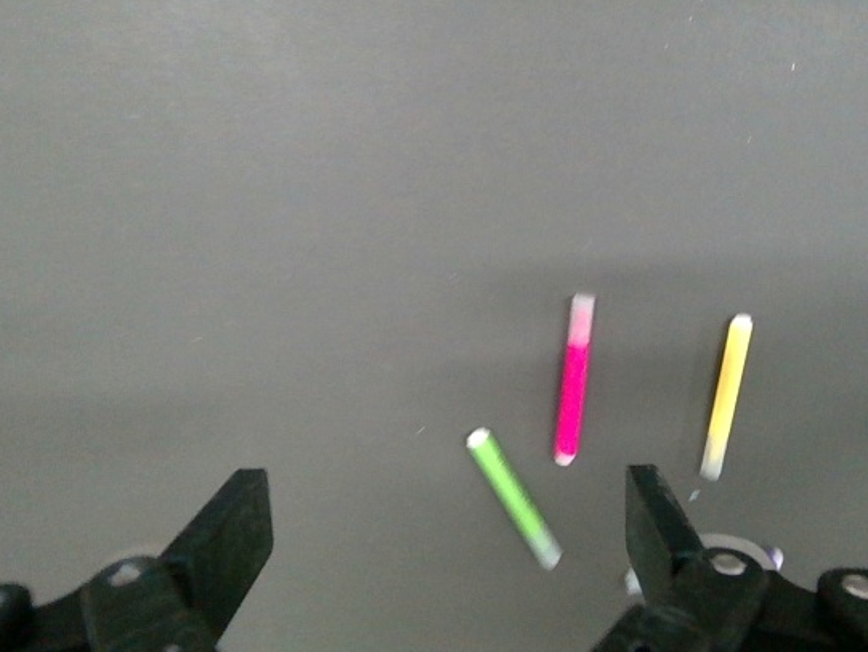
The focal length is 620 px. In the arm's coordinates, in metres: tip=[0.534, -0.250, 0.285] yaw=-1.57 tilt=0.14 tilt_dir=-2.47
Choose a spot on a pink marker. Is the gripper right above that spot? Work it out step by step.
Pink marker: pixel (573, 383)
Going straight down, the gripper lands at: (441, 282)
Gap right in the image ~ 0.097 m
Gap up in the image ~ -0.082 m
Image right, in the arm's axes = (cos(yaw), sin(yaw)) = (cos(-1.57), sin(-1.57)) = (0.001, -1.000)
Image up, in the arm's axes = (-sin(yaw), cos(yaw)) = (1.000, 0.001)
Move = gap right * image right + gap up * image up = 0.097 * (0.001, -1.000) + (-0.082) * (1.000, 0.001) = (-0.082, -0.097) m
Goal = tip + move = (0.534, -0.250) + (-0.082, -0.097) = (0.452, -0.347) m
Length of the move = sqrt((-0.082)**2 + (-0.097)**2) = 0.127 m
Lined up (within 0.02 m)? 0.127 >= 0.02, so no
